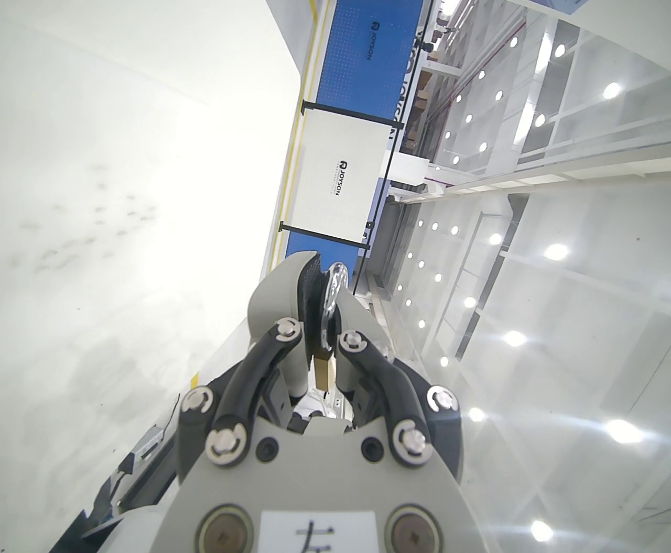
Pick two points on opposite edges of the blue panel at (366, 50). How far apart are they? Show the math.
Physical size ≈ 97.2 cm
Opposite edges: (328, 42), (409, 61)
Size in the image = √((409 - 328)² + (61 - 42)²) = 83 px
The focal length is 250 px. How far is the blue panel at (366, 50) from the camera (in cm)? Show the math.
Depth = focal length · physical size / size in the image = 250 · 97.2 / 83 = 292.8 cm
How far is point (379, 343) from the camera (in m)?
0.094
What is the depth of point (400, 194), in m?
6.174
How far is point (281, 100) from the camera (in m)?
0.461
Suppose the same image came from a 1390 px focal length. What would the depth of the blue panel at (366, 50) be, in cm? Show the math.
Depth = focal length · physical size / size in the image = 1390 · 97.2 / 83 = 1627.8 cm
